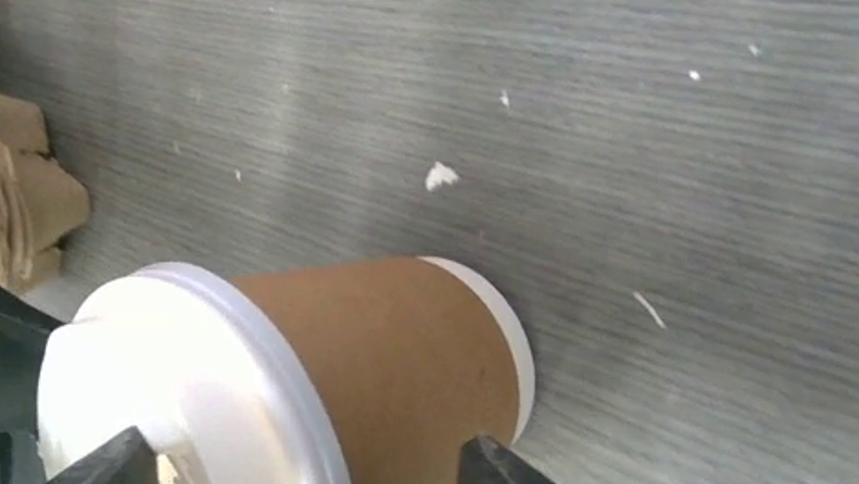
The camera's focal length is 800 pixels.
Distance from the claw tips to the white lid at (173, 360) is estimated at 0.031 m.
